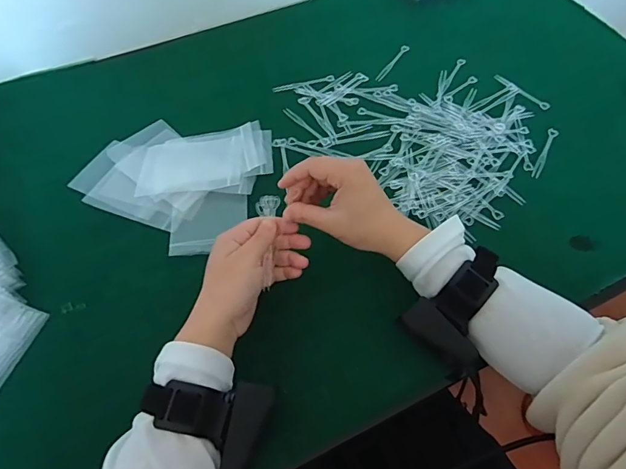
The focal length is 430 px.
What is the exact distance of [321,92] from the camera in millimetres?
578

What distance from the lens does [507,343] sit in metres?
0.345

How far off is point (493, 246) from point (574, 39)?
0.380 metres

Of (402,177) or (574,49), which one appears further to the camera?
(574,49)

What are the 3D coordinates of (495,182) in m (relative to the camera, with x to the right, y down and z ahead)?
(0.210, -0.060, 0.475)

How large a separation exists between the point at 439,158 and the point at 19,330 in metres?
0.471

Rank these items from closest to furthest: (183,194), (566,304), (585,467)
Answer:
(585,467) < (566,304) < (183,194)

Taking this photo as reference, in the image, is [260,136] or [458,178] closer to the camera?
[458,178]

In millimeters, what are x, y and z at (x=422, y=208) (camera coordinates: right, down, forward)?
(123, -29, 466)

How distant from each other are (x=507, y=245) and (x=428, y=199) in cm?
9.8

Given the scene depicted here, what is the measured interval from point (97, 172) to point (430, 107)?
418mm

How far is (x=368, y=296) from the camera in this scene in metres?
0.518

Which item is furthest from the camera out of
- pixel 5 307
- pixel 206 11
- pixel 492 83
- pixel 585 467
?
pixel 206 11

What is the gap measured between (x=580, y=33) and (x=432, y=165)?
33.3cm

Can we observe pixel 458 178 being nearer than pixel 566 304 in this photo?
No

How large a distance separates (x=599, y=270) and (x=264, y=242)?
339 mm

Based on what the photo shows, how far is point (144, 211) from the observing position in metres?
0.491

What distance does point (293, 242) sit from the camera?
1.361 feet

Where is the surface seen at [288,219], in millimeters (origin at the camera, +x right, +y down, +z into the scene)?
(-22, -14, 408)

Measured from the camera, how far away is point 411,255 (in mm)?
376

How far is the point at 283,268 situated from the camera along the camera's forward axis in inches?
16.65

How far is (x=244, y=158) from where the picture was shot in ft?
1.665

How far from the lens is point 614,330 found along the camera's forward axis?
32.6cm
